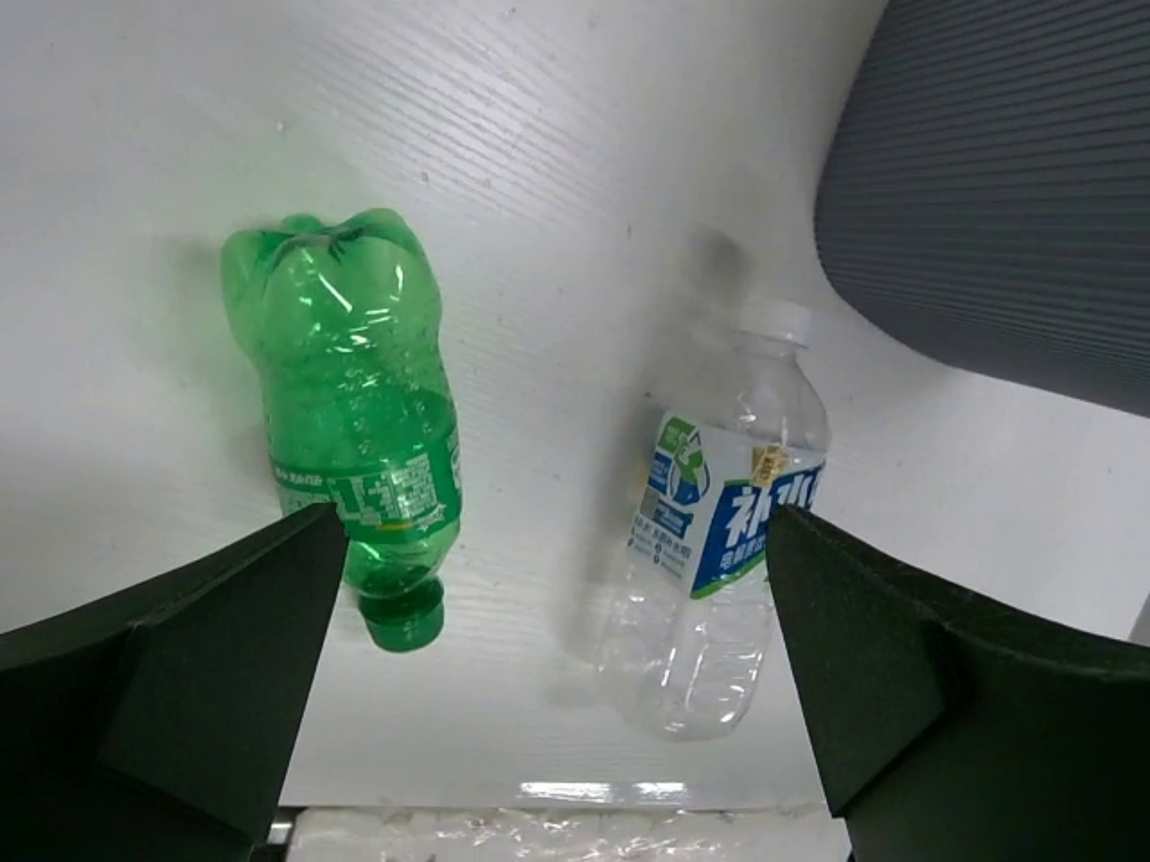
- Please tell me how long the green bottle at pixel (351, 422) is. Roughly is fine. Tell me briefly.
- Roughly 160mm.
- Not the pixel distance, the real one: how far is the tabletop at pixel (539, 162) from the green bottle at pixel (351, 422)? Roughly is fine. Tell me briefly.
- About 131mm apart.
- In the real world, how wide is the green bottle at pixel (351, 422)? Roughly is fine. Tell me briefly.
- 59mm, roughly.
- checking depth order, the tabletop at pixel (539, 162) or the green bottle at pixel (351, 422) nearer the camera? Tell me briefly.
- the green bottle
